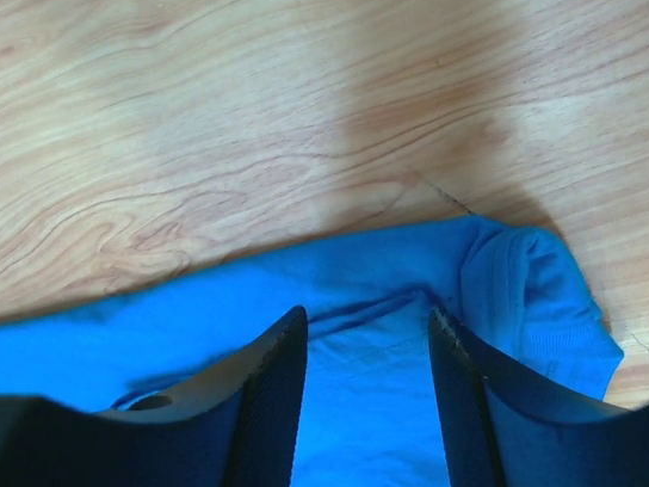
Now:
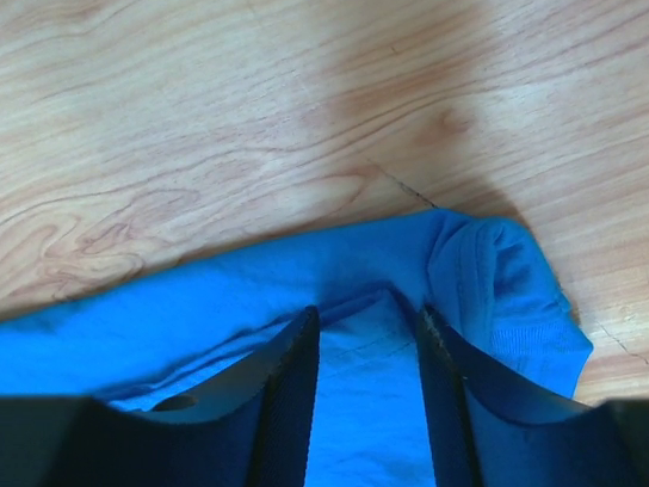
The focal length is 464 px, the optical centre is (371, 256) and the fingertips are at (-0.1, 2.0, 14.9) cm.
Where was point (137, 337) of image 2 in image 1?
[181, 330]
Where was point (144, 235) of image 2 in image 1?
[193, 234]
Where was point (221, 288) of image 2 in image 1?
[260, 285]
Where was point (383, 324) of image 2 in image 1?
[418, 323]
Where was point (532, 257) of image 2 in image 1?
[565, 264]
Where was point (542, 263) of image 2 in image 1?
[574, 270]
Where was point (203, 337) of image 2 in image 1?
[242, 332]
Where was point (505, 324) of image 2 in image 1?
[536, 329]
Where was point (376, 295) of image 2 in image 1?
[411, 296]
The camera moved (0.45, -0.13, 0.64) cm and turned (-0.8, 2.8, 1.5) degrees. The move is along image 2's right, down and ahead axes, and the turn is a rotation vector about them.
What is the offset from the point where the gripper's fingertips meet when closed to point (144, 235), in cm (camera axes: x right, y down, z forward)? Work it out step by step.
Match in image 1: (193, 234)
Lens distortion: small
With the camera's turn undone = (193, 234) rotated by (0.8, -2.8, -1.5) degrees = (166, 232)
Disparity in x = 166 − 144 = 22 px
Pixels from centre = 166 − 371 = -205 px
Depth = (focal length × move right − pixels from centre × move ahead) / disparity = (464 × 0.45 − (-205) × 0.64) / 22 = (208.8 − (-131.2)) / 22 = 340 / 22 = 15.5 cm
Right of the camera = (x − centre x) × depth / focal length = (144 − 371) × 15.5 / 464 = -7.6 cm
Down from the camera = (y − centre y) × depth / focal length = (235 − 256) × 15.5 / 464 = -0.7 cm
From the fingertips = (right, down, depth) − fingertips = (-7.6, -0.7, 15.5) − (-0.1, 2.0, 14.9) = (-7.5, -2.7, 0.6) cm
Between the fingers? no
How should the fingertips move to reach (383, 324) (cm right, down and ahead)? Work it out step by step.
Match in image 1: (418, 323)
Lens distortion: small, but the point shifts too little to triangulate reliably
Estimated depth ≈ 15.1 cm
Right of the camera = (x − centre x) × depth / focal length = (383 − 371) × 15.1 / 464 = 0.4 cm
Down from the camera = (y − centre y) × depth / focal length = (324 − 256) × 15.1 / 464 = 2.2 cm
From the fingertips = (right, down, depth) − fingertips = (0.4, 2.2, 15.1) − (-0.1, 2.0, 14.9) = (0.5, 0.2, 0.2) cm
Between the fingers? yes
